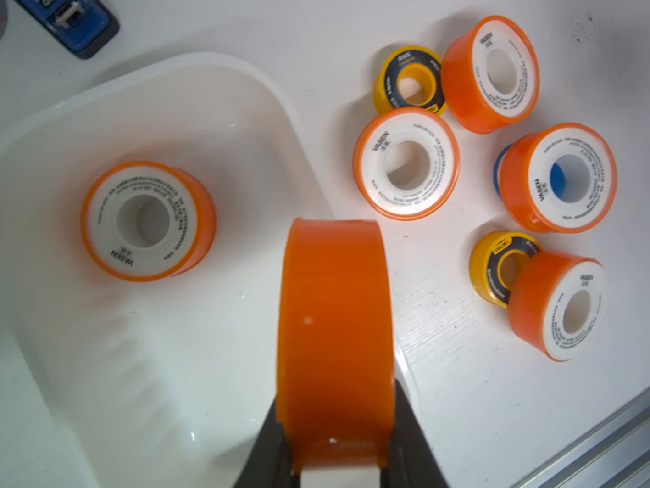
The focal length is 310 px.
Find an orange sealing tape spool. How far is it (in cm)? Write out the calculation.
Position in the image: (336, 376)
Endpoints: (278, 345), (393, 345)
Size in pixels = 393 - 278 = 115 px
True size ≈ 2.6 cm
Distance = focal length * true size / size in pixels = 310 * 2.6 / 115 = 7.0 cm
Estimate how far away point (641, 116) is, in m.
0.268
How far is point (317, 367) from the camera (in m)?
0.068
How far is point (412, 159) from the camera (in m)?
0.228
